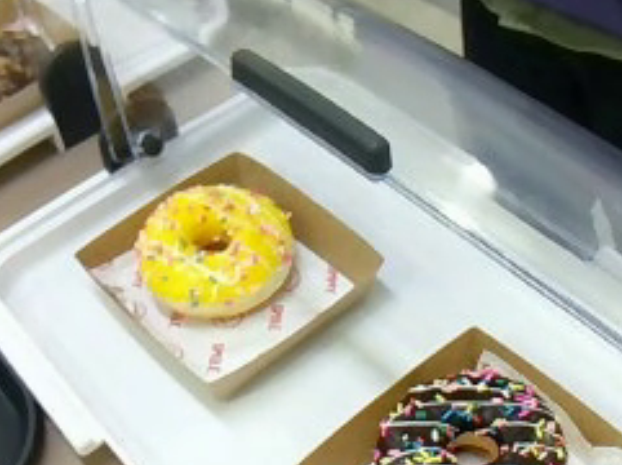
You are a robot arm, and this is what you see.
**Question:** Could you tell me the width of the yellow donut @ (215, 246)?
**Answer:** approximately 0.092 metres

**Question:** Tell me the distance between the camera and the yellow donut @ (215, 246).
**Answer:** approximately 0.557 metres

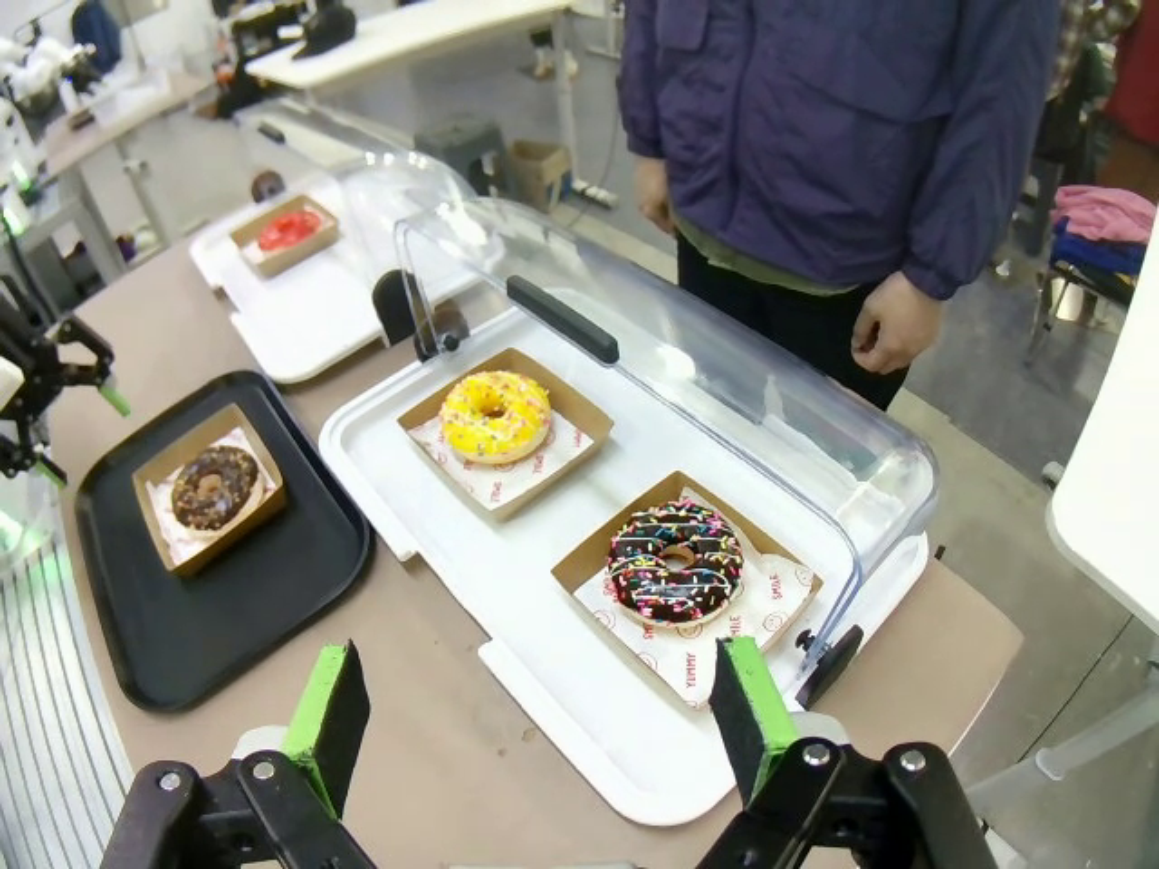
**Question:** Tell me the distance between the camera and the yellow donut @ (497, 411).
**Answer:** approximately 0.555 metres

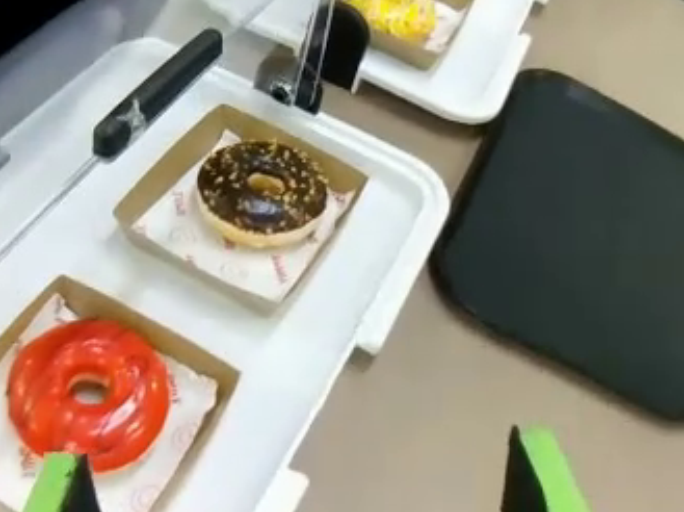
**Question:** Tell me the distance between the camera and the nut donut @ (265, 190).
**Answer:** approximately 0.531 metres

